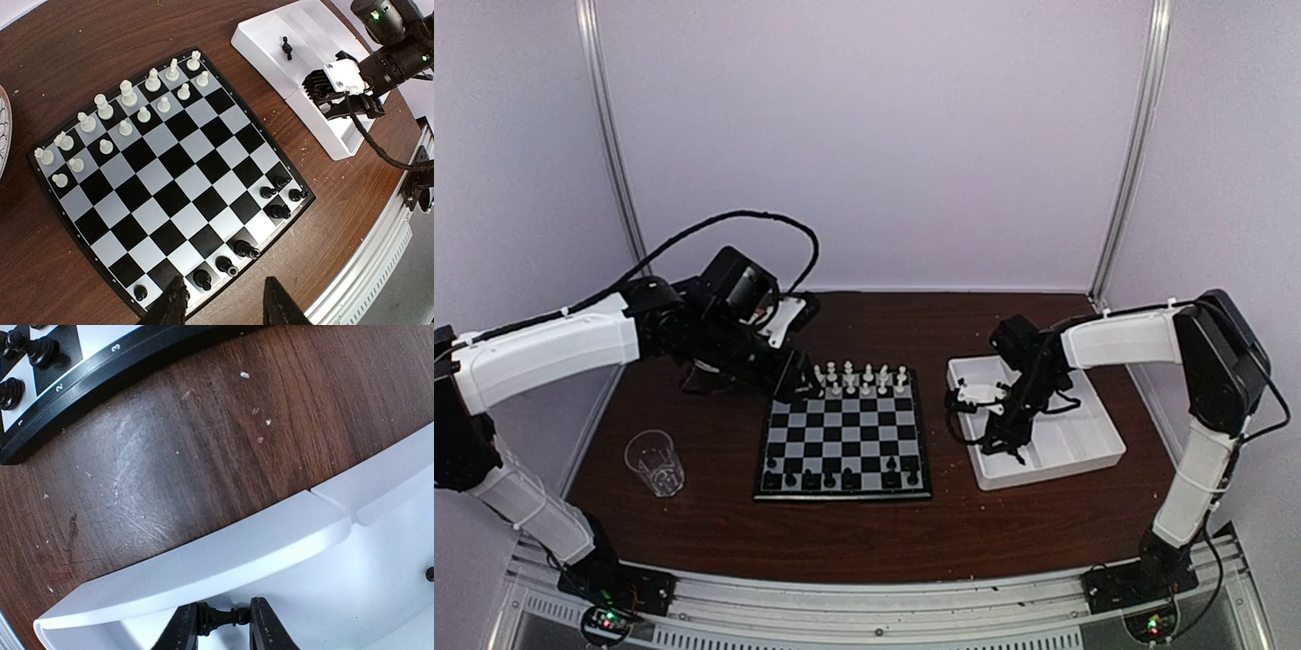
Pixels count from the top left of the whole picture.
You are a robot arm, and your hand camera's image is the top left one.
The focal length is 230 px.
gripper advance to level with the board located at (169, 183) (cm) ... 16.4
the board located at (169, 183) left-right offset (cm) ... 6.4 to the left
